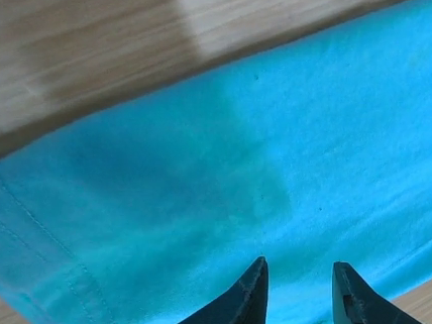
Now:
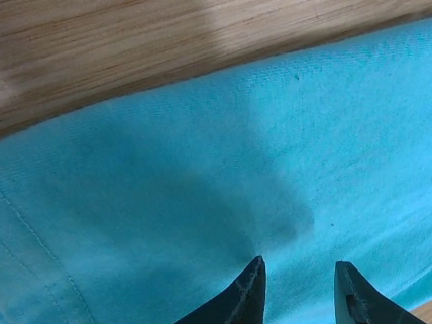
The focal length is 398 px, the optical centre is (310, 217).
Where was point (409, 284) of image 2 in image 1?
[405, 261]
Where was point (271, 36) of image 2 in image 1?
[250, 36]
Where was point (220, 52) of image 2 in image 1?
[206, 53]
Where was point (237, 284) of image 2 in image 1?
on the gripper
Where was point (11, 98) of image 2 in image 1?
[33, 99]
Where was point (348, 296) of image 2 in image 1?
on the gripper
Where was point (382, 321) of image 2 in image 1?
on the gripper
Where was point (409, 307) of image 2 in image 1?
[410, 288]
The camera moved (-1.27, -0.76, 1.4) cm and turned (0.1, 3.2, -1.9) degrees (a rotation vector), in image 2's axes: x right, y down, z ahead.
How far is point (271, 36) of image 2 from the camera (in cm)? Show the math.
Same point in image 1: (250, 36)
Lens distortion: small
Without the rotation = (250, 36) rotated by (-0.1, -3.2, 1.9) degrees = (233, 33)
Shift in x = 233 - 271 = -38 px
Pixels from centre = 233 - 310 = -77 px
Depth = (focal length * move right - pixels from centre * move ahead) / shift = (398 * (-1.27) - (-77) * 1.4) / (-38) = (-505.46 - (-107.8)) / (-38) = -397.66 / (-38) = 10.5 cm
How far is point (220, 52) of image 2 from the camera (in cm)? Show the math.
Same point in image 1: (206, 53)
Lens distortion: small
Without the rotation = (206, 53) rotated by (-0.1, -3.2, 1.9) degrees = (188, 47)
Shift in x = 188 - 220 = -32 px
Pixels from centre = 188 - 310 = -122 px
Depth = (focal length * move right - pixels from centre * move ahead) / shift = (398 * (-1.27) - (-122) * 1.4) / (-32) = (-505.46 - (-170.8)) / (-32) = -334.66 / (-32) = 10.5 cm
